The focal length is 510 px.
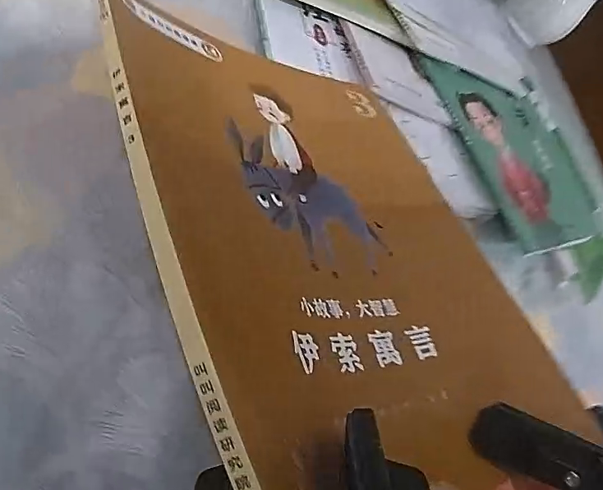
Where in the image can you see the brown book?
(314, 239)

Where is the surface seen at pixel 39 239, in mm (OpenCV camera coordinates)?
(-82, -3, 143)

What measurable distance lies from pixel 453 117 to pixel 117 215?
0.739 ft

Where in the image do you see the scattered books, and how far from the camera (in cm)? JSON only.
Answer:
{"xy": [405, 14], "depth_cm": 31.3}

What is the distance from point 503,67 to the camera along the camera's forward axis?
0.388m

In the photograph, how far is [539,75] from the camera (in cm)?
56.8

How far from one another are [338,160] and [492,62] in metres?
0.259

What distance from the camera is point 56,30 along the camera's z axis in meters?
0.176

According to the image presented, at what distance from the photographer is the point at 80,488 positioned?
120mm

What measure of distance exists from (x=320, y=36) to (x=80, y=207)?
17.9 cm

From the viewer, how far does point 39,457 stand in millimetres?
117

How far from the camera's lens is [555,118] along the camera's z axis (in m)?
0.531

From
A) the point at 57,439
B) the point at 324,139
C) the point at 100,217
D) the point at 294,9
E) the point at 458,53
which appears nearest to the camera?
the point at 57,439

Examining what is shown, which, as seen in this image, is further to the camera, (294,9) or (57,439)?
(294,9)

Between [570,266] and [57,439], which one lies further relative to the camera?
[570,266]

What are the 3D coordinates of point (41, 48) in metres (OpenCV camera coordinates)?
(-0.101, -0.079, 0.169)

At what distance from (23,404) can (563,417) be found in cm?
19.0

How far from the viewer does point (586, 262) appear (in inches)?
15.54

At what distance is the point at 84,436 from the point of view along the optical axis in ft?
0.419
